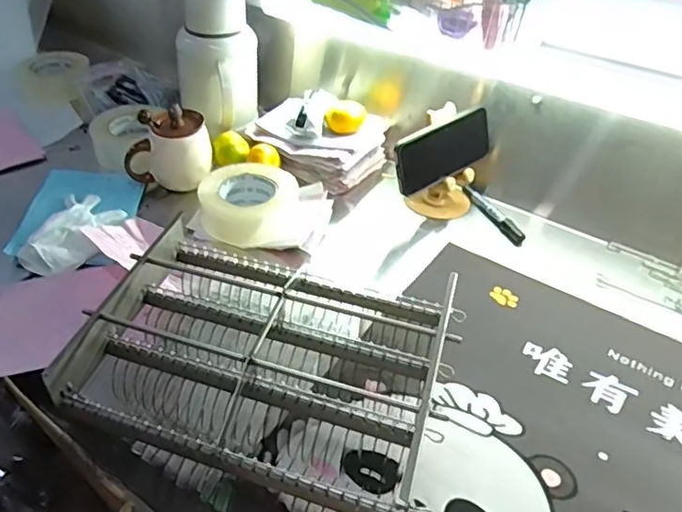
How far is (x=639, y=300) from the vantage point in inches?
30.10

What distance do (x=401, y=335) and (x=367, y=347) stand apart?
0.193 ft

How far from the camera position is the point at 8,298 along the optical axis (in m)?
0.658

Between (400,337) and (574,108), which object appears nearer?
(400,337)

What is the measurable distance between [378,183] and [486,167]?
16.8 cm

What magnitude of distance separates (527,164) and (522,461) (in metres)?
0.485

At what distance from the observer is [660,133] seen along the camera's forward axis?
0.756 m

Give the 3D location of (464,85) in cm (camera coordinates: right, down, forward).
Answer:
(17.5, -24.6, 88.8)

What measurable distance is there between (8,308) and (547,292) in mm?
660

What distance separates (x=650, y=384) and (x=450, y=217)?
1.148 feet

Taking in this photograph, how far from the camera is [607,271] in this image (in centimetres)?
80.4

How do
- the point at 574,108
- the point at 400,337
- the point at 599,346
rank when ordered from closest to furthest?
the point at 400,337 → the point at 599,346 → the point at 574,108

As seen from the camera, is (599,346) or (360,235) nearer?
(599,346)

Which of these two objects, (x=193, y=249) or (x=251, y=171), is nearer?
(x=193, y=249)

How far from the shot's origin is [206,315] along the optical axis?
23.30 inches

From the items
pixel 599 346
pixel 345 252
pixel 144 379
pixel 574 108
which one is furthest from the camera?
pixel 345 252

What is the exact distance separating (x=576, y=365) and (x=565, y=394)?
46 millimetres

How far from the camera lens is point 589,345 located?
0.690 meters

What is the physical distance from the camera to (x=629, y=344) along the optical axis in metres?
0.700

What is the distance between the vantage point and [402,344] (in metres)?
0.606

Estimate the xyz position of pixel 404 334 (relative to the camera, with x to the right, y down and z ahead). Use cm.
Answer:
(6.4, 8.2, 60.8)

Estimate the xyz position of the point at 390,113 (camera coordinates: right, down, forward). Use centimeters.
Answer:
(7.7, -22.8, 97.1)

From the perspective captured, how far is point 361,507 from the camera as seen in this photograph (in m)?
0.442
